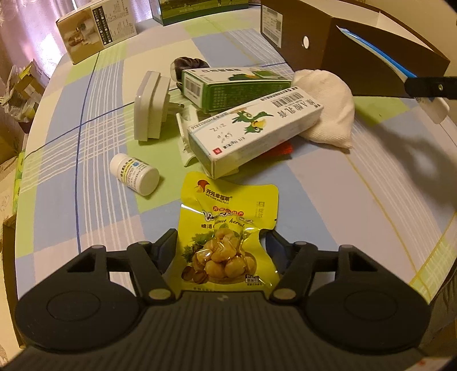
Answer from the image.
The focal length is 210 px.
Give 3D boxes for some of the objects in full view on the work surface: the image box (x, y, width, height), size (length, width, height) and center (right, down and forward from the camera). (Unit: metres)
- white product box: [188, 86, 135, 92], [0.125, 0.040, 0.055], [0.029, -0.044, 0.187] m
- white pill bottle: [109, 153, 51, 43], [0.049, 0.025, 0.028], [-0.089, -0.008, 0.187] m

